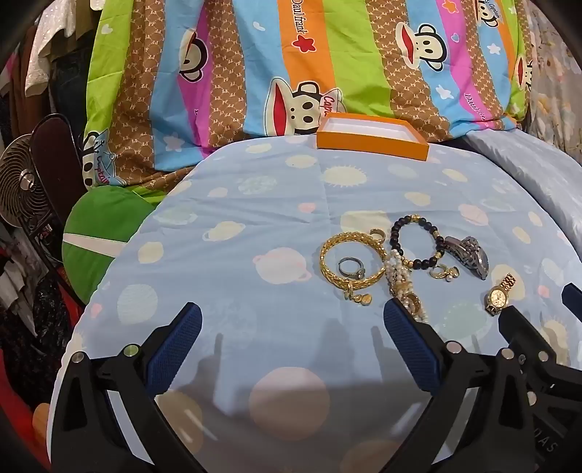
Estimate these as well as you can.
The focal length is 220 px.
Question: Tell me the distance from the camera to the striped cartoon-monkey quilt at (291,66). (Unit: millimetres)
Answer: 452 mm.

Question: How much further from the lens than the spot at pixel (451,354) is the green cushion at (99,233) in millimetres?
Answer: 286 mm.

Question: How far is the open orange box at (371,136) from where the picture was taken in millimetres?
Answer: 339 mm.

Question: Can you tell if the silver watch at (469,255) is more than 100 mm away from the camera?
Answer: Yes.

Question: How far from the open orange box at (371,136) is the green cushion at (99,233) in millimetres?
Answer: 566 mm.

